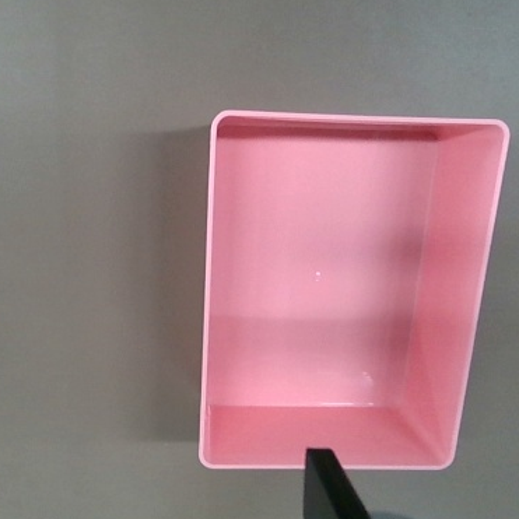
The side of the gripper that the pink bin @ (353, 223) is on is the right.
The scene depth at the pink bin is 21.5in.
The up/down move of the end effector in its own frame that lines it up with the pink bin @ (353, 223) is 2.1in up.
